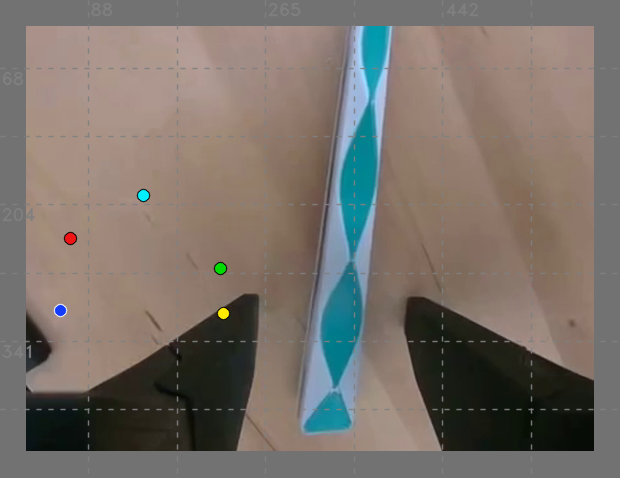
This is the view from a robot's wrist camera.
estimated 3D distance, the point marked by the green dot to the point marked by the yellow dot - 0.9 in
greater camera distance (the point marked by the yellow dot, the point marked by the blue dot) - the point marked by the blue dot
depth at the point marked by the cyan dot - 4.1 in
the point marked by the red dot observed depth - 4.3 in
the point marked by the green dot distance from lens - 4.3 in
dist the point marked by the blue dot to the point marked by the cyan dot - 1.8 in
